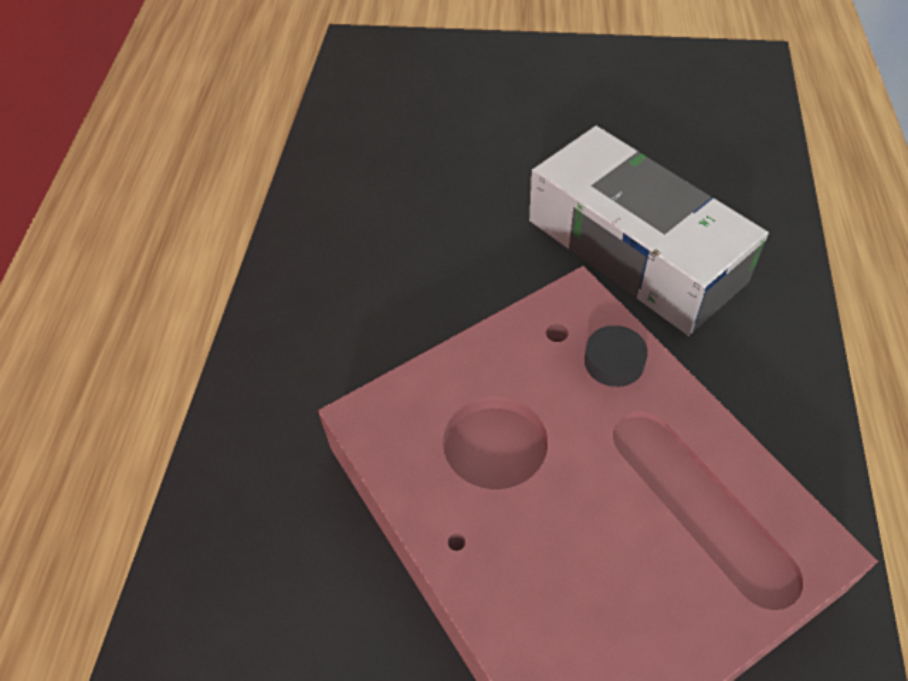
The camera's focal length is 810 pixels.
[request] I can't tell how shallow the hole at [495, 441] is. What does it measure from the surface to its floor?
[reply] Approx. 1.0 cm.
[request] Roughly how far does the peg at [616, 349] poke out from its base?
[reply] Approx. 0.9 cm.
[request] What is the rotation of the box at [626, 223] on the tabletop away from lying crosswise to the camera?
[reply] Approx. 48 degrees.
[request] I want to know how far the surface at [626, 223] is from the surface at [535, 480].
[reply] Approx. 15.0 cm.
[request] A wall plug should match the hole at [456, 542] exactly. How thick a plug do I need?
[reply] Approx. 0.7 cm.
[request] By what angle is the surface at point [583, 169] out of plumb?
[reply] Approx. 90 degrees.
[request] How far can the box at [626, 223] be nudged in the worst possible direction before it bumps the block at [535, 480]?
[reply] Approx. 2.8 cm.
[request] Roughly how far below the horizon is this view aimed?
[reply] Approx. 54 degrees.
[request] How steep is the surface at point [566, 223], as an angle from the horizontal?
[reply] Approx. 90 degrees.
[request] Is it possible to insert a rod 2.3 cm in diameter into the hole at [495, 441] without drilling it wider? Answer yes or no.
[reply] Yes.
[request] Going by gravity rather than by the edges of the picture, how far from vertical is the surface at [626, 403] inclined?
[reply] Approx. 90 degrees.
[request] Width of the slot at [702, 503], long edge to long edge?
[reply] Approx. 2.6 cm.
